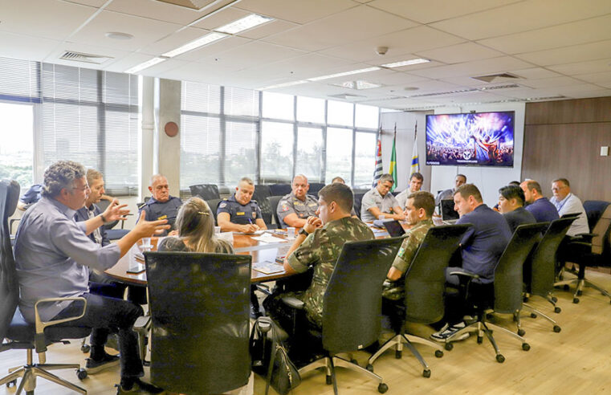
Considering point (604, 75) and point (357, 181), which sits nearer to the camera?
point (604, 75)

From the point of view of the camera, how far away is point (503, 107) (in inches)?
346

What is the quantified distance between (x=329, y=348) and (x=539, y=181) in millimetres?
7168

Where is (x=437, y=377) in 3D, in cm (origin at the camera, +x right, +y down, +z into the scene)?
(98, 134, 329)

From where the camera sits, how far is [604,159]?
7547 millimetres

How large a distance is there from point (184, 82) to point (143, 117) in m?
1.02

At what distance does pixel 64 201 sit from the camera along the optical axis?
2.71 metres

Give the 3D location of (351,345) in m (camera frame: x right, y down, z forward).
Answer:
(0.29, 0.93, 2.77)

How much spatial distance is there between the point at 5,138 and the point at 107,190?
1.61m

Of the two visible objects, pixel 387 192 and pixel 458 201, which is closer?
pixel 458 201

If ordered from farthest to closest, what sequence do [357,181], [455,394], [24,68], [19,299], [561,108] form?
[357,181] > [561,108] > [24,68] > [455,394] > [19,299]

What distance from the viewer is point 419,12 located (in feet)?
11.7

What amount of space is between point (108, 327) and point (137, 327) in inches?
24.3

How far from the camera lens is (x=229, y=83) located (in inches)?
297

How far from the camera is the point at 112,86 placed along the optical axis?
7.29 metres

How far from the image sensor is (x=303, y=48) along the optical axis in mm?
4934

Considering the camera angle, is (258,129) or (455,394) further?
(258,129)

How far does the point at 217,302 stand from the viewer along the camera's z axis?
6.85 feet

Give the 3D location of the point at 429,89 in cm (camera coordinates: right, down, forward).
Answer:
(209, -182, 743)

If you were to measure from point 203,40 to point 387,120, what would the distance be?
277 inches

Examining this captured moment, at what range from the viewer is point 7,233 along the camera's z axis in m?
2.41

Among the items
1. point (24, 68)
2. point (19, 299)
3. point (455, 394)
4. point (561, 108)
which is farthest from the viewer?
point (561, 108)

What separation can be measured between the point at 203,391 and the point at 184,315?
39 centimetres
